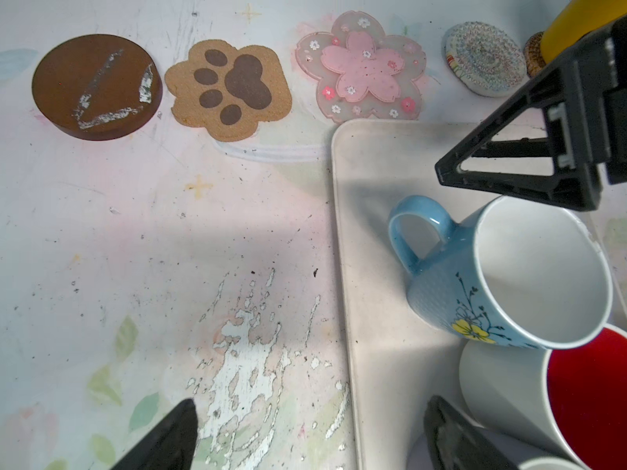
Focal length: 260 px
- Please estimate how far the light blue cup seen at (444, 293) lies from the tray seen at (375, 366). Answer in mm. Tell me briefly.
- Best guess: 85 mm.
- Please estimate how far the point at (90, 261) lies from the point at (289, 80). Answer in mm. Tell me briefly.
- Best guess: 248 mm.
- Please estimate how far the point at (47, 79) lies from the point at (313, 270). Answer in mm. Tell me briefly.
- Best guess: 290 mm.
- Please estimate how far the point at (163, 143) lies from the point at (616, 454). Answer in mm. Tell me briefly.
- Best guess: 409 mm.
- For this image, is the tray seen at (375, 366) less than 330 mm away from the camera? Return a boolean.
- true
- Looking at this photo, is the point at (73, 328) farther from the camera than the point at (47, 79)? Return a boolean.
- false
